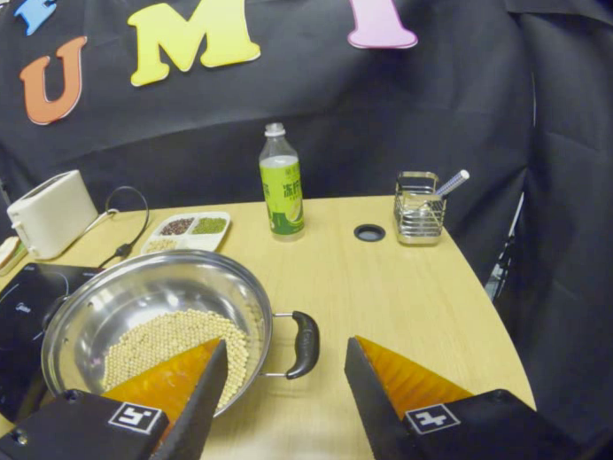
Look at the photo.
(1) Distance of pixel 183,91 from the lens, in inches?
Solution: approx. 23.9 in
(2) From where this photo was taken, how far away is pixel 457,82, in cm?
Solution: approx. 57.7 cm
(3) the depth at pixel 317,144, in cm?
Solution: approx. 69.7 cm
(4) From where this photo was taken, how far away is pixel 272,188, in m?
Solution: approx. 0.440 m
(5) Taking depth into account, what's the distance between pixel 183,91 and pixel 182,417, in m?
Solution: approx. 0.769 m
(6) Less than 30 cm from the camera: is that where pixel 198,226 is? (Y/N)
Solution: N
